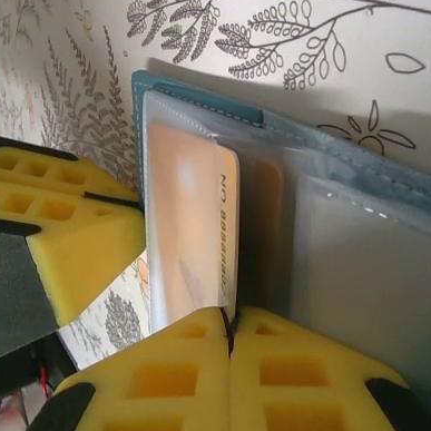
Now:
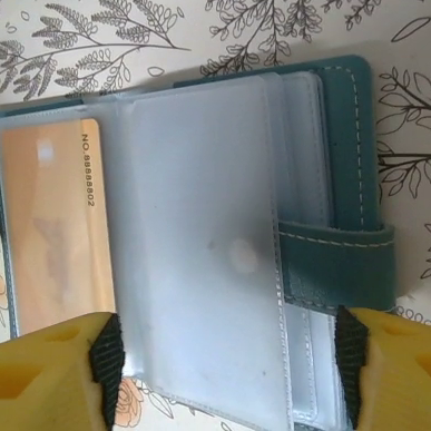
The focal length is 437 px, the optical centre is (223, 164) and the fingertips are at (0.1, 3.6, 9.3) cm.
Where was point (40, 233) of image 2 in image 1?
[184, 279]
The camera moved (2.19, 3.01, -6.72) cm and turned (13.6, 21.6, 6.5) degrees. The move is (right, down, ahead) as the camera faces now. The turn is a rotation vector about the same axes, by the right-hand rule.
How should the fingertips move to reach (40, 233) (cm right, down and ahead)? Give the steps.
In image 1: (184, 279)
Lens distortion: small
With the camera's turn undone = (184, 279) rotated by (-13.6, -21.6, -6.5) degrees = (12, 438)
Disparity in y = 438 - 233 = 205 px
Pixels from centre = 438 - 164 = 274 px
Depth = (focal length * move down - pixels from centre * move ahead) / disparity = (437 * 3.01 - 274 * (-6.72)) / 205 = (1315.37 - (-1841.28)) / 205 = 3156.65 / 205 = 15.4 cm
Right of the camera = (x - centre x) * depth / focal length = (40 - 223) * 15.4 / 437 = -6.4 cm
Down from the camera = (y - centre y) * depth / focal length = (233 - 164) * 15.4 / 437 = 2.4 cm
From the fingertips = (right, down, depth) - fingertips = (-6.4, 2.4, 15.4) - (0.1, 3.6, 9.3) = (-6.5, -1.2, 6.1) cm
Is that point where the fingertips would close? no
